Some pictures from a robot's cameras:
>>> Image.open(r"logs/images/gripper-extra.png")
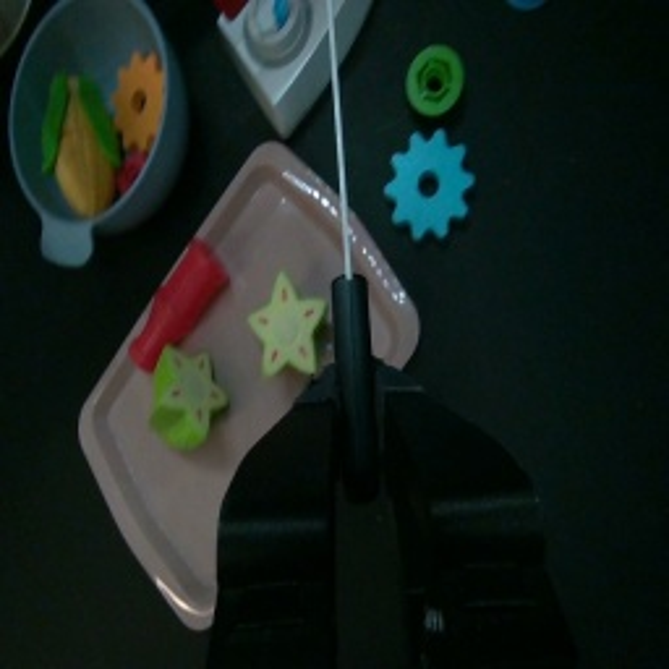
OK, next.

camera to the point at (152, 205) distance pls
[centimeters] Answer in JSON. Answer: {"answer_cm": 26.1}
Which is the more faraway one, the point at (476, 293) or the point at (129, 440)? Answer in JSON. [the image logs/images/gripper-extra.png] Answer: {"answer": "point at (129, 440)"}
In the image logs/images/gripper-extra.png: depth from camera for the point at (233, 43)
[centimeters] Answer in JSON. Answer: {"answer_cm": 26.0}
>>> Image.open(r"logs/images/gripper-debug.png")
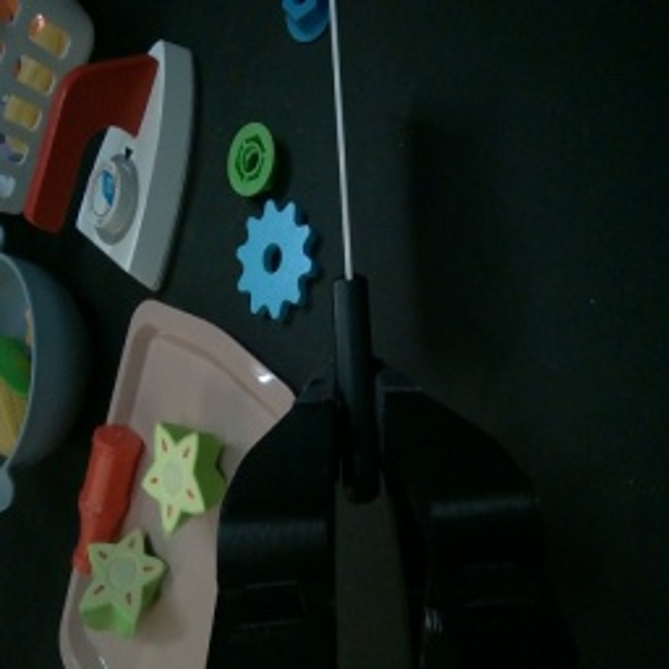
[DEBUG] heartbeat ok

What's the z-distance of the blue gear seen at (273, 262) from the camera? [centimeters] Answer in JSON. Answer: {"answer_cm": 23.2}
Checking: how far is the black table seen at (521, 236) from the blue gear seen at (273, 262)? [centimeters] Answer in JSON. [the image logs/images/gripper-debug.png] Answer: {"answer_cm": 12.8}
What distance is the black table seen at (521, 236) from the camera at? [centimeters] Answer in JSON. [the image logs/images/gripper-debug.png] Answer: {"answer_cm": 17.4}
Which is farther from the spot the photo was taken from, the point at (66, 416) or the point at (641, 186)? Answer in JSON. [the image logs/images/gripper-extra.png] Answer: {"answer": "point at (66, 416)"}
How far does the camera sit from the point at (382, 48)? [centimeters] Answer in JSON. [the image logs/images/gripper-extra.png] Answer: {"answer_cm": 26.4}
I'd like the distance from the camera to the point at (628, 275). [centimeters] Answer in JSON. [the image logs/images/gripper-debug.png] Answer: {"answer_cm": 15.5}
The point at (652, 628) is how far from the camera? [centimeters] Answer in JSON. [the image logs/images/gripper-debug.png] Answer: {"answer_cm": 14.5}
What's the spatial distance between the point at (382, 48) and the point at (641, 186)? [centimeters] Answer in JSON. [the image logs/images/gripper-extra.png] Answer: {"answer_cm": 16.3}
